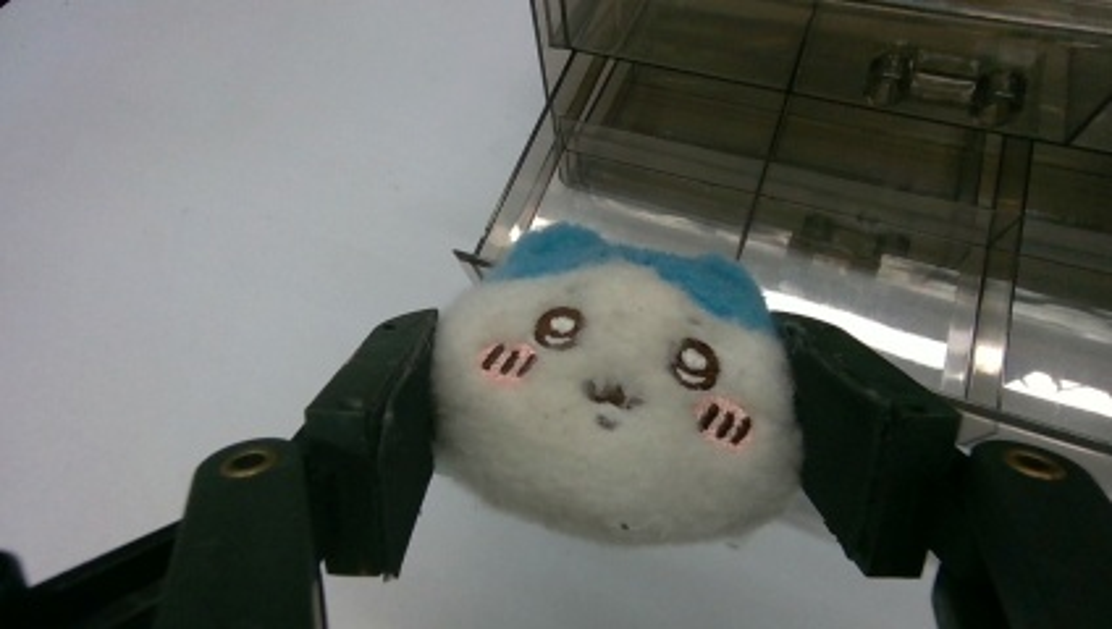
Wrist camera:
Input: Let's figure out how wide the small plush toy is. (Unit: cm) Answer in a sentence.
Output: Measured across, the small plush toy comes to 5.0 centimeters.
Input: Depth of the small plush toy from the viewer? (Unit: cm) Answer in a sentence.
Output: The camera sees the small plush toy at a depth of 6.9 centimeters.
